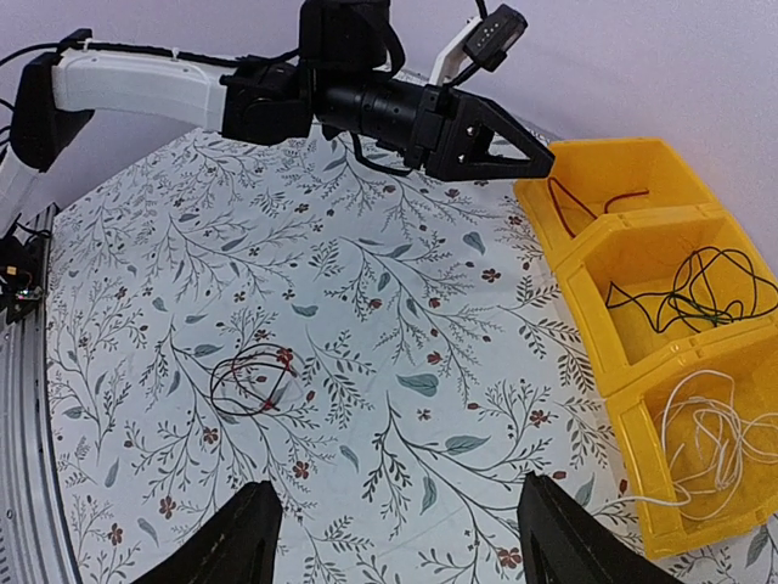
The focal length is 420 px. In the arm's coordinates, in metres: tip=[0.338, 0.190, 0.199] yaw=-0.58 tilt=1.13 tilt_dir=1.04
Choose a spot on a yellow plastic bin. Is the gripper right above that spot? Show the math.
Yellow plastic bin: pixel (598, 170)
Where the gripper would land: (426, 547)
Gap right in the picture ≈ 0.206 m
Gap up in the picture ≈ 0.321 m
Picture right, in the arm's axes = (cos(yaw), sin(yaw)) = (cos(-0.58), sin(-0.58)) = (0.836, -0.548)
Picture up, in the arm's axes = (-sin(yaw), cos(yaw)) = (0.548, 0.836)
Move = gap right × picture right + gap up × picture up = 0.206 × (0.836, -0.548) + 0.321 × (0.548, 0.836) = (0.348, 0.155) m
New position = tip + move = (0.338, 0.190) + (0.348, 0.155) = (0.686, 0.345) m
Length of the move = √(0.348² + 0.155²) = 0.381 m
Lined up (within 0.02 m)? 0.381 ≥ 0.02, so no
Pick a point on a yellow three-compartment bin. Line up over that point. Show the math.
Yellow three-compartment bin: pixel (636, 243)
Where the gripper would land: (426, 547)
Gap right in the picture ≈ 0.191 m
Gap up in the picture ≈ 0.201 m
Picture right, in the arm's axes = (cos(yaw), sin(yaw)) = (cos(-0.58), sin(-0.58)) = (0.836, -0.548)
Picture up, in the arm's axes = (-sin(yaw), cos(yaw)) = (0.548, 0.836)
Move = gap right × picture right + gap up × picture up = 0.191 × (0.836, -0.548) + 0.201 × (0.548, 0.836) = (0.270, 0.063) m
New position = tip + move = (0.338, 0.190) + (0.270, 0.063) = (0.608, 0.253) m
Length of the move = √(0.270² + 0.063²) = 0.277 m
Already lined up (within 0.02 m)? 0.277 ≥ 0.02, so no
